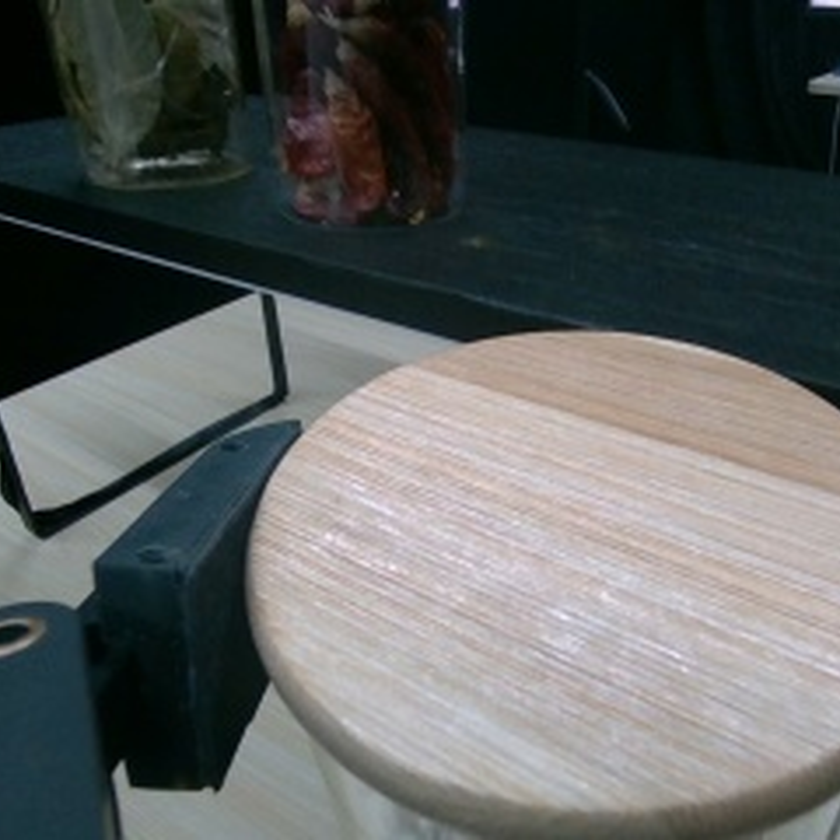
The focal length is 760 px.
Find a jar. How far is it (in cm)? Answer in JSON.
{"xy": [362, 75], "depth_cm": 22.1}
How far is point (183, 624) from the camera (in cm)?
6.3
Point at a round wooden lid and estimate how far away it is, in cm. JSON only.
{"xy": [600, 589], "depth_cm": 5.9}
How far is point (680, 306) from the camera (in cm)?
19.3
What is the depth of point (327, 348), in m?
0.664
